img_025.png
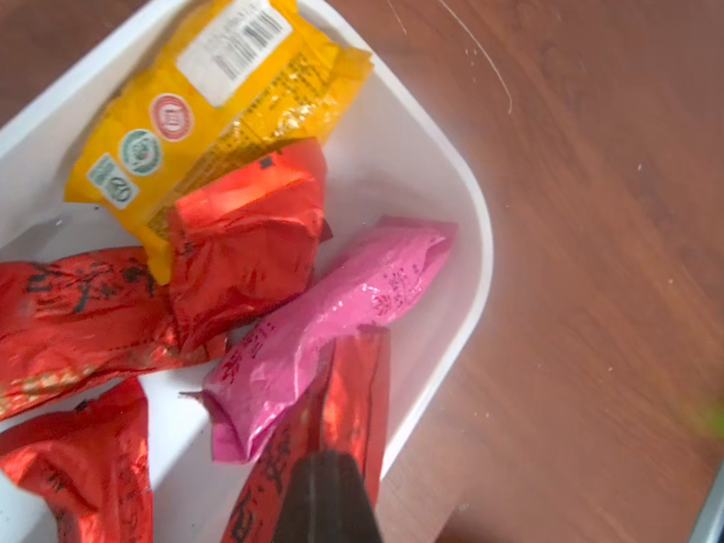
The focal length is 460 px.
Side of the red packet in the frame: left.
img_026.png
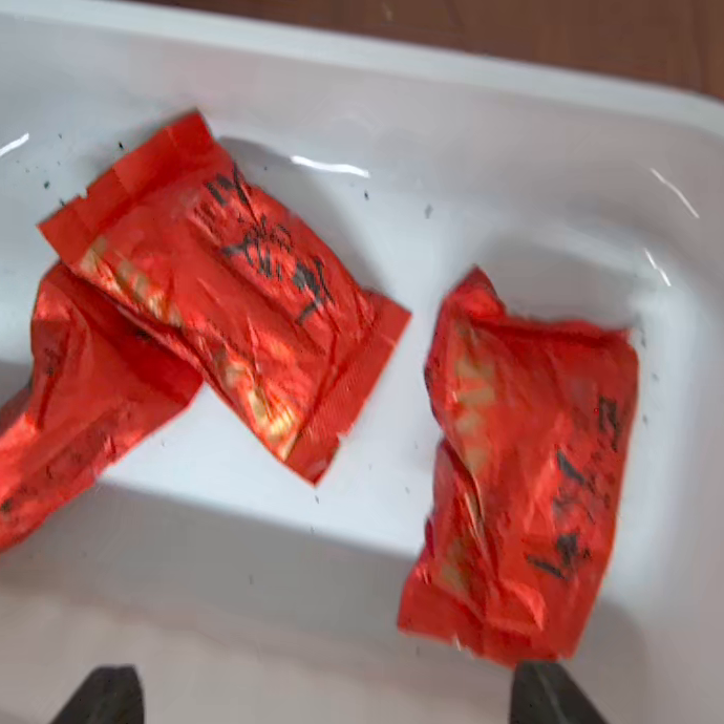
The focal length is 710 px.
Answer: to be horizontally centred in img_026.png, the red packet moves left.
